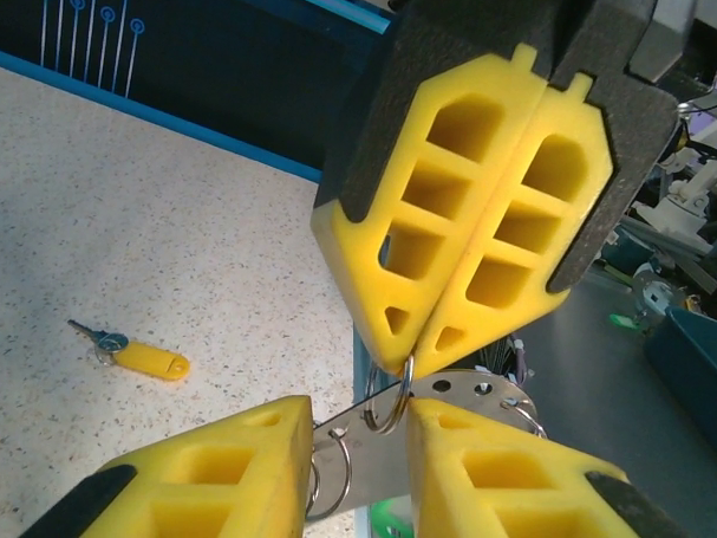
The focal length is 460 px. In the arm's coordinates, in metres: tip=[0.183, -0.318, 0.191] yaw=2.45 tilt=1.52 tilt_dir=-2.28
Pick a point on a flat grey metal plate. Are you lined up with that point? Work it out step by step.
Flat grey metal plate: pixel (376, 466)
Where the gripper would land if lowered straight down: (315, 497)
Gap right in the picture ~ 0.012 m
Gap up in the picture ~ 0.006 m
Picture right, in the arm's axes = (cos(yaw), sin(yaw)) = (cos(2.45), sin(2.45)) = (-0.770, 0.638)
Picture up, in the arm's axes = (-sin(yaw), cos(yaw)) = (-0.638, -0.770)
Move = gap right * picture right + gap up * picture up = 0.012 * (-0.770, 0.638) + 0.006 * (-0.638, -0.770) = (-0.013, 0.003) m
Target = tip + move = (0.183, -0.318) + (-0.013, 0.003) = (0.170, -0.315) m
Distance to move = sqrt((-0.013)**2 + 0.003**2) = 0.013 m
Lined up (within 0.02 m)? 0.013 < 0.02, so yes
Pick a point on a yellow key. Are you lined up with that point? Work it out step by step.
Yellow key: pixel (150, 360)
Where the gripper would land if lowered straight down: (315, 497)
Gap right in the picture ~ -0.078 m
Gap up in the picture ~ 0.157 m
Picture right, in the arm's axes = (cos(yaw), sin(yaw)) = (cos(2.45), sin(2.45)) = (-0.770, 0.638)
Picture up, in the arm's axes = (-sin(yaw), cos(yaw)) = (-0.638, -0.770)
Move = gap right * picture right + gap up * picture up = -0.078 * (-0.770, 0.638) + 0.157 * (-0.638, -0.770) = (-0.040, -0.171) m
Target = tip + move = (0.183, -0.318) + (-0.040, -0.171) = (0.143, -0.489) m
Distance to move = sqrt((-0.040)**2 + (-0.171)**2) = 0.176 m
Lined up (within 0.02 m)? 0.176 >= 0.02, so no
